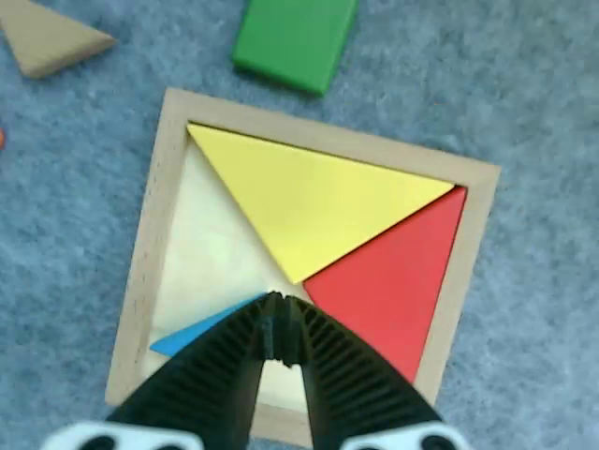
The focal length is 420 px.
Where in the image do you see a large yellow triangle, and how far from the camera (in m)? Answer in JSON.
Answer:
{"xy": [313, 202], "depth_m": 0.150}

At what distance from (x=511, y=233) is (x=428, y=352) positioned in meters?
0.055

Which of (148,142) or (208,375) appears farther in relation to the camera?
(148,142)

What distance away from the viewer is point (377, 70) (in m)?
0.155

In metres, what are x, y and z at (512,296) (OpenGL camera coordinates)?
(0.078, -0.028, -0.164)

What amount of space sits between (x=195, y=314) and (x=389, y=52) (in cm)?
12.2

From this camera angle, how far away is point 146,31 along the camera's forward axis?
153mm

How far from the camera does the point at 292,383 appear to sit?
165 millimetres

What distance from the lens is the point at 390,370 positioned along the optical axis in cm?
9.3

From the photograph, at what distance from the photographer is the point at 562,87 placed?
15.7 centimetres

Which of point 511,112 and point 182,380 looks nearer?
point 182,380

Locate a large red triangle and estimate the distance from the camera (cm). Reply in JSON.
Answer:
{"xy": [393, 280], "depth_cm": 15.4}

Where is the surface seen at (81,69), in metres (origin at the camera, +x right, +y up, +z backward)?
(-0.083, 0.056, -0.154)

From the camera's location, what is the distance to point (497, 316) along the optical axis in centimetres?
16.5

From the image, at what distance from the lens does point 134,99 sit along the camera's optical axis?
0.155 metres

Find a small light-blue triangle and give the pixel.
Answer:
[187, 337]

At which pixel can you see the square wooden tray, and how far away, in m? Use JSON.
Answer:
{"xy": [147, 252], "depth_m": 0.155}

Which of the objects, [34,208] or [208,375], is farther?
[34,208]

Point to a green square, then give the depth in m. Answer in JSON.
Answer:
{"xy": [295, 37], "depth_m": 0.144}

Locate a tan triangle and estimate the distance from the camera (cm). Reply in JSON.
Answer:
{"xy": [48, 37], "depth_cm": 14.4}

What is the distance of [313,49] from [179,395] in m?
0.115

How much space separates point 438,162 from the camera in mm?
150

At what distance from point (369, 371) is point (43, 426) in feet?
0.491
